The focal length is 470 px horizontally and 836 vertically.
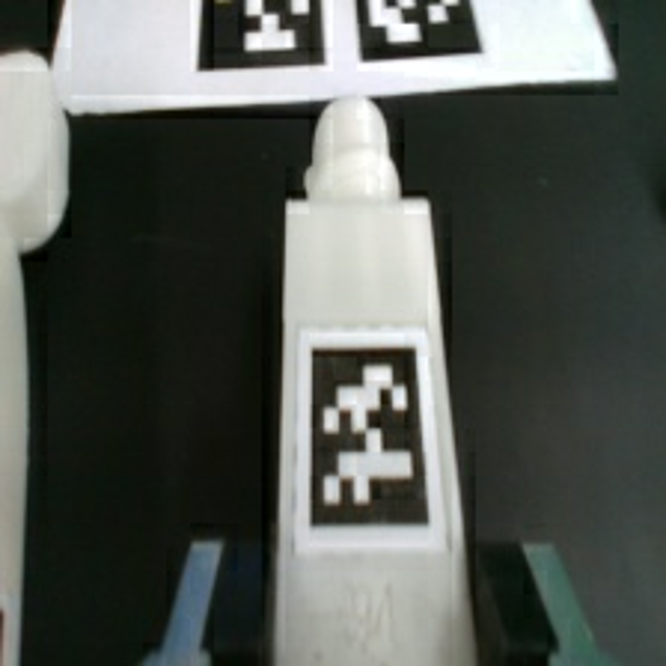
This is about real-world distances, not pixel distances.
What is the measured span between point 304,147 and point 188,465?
0.243 feet

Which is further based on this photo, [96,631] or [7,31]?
[7,31]

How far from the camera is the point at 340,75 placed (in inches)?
6.96

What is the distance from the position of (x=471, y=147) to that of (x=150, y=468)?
4.71 inches

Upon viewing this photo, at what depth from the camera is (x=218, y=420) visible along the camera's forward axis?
0.13 metres

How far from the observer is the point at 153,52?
0.18 meters

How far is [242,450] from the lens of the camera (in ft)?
0.41

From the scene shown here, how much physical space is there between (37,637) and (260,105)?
113mm

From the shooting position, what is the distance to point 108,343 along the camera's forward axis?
13.6cm

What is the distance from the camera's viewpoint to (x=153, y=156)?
0.527 feet

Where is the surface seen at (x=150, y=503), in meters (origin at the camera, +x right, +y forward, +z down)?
(-0.048, 0.121, 0.025)

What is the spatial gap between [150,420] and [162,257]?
3.2 cm

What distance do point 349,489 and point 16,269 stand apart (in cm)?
10.7

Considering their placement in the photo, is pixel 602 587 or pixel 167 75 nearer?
pixel 602 587

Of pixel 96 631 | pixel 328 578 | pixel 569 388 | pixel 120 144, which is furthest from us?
pixel 120 144

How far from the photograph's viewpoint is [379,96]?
0.17 m

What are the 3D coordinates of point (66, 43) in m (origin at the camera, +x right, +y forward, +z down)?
(-0.103, 0.179, -0.061)

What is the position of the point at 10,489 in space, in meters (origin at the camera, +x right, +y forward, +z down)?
(-0.079, 0.114, 0.022)

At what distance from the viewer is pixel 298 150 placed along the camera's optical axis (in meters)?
0.16

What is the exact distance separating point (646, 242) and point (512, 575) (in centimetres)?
11.4

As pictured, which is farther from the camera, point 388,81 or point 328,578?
point 388,81

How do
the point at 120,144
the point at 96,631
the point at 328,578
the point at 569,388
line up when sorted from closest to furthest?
the point at 328,578
the point at 96,631
the point at 569,388
the point at 120,144

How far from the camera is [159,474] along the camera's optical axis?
0.12m
